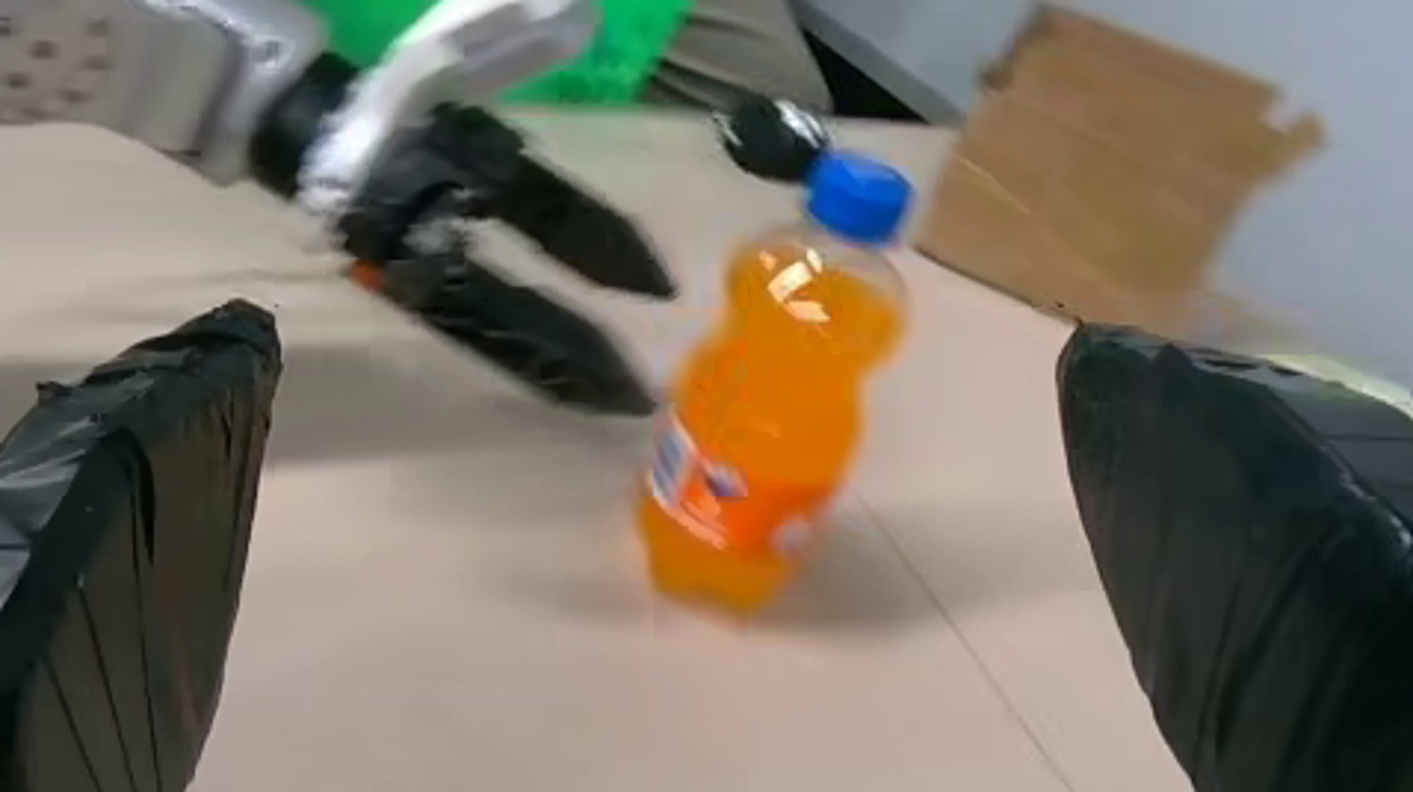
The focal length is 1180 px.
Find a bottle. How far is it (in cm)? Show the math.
Location: (758, 435)
Opposite edges: (690, 597), (872, 161)
Apparent size = sqrt((872 - 690)^2 + (597 - 161)^2) = 472 px
Physical size: about 14.7 cm
Distance from the camera = focal length * physical size / apparent size = 1180 * 14.7 / 472 = 36.8 cm
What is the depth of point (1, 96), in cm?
32.6
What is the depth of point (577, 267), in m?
0.38
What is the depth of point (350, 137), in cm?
33.5
